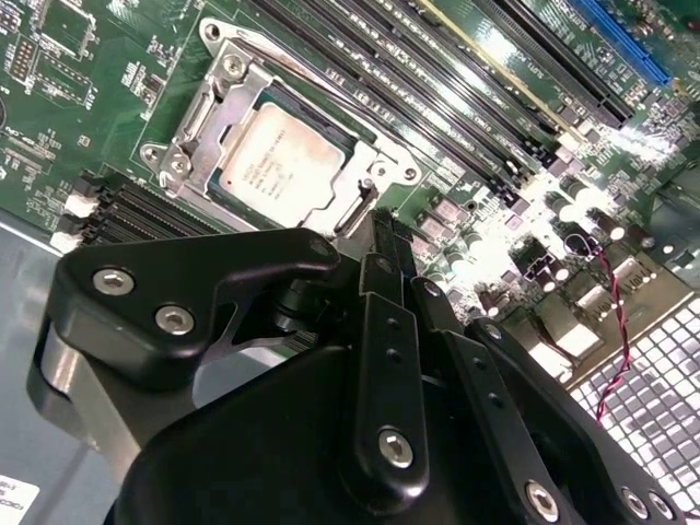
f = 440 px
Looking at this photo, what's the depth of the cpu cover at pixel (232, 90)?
Somewhere near 162 mm.
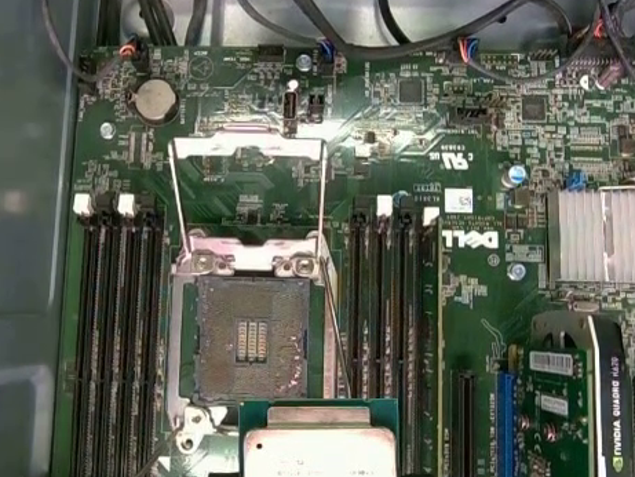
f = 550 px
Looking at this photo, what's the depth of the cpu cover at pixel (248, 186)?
Somewhere near 259 mm.
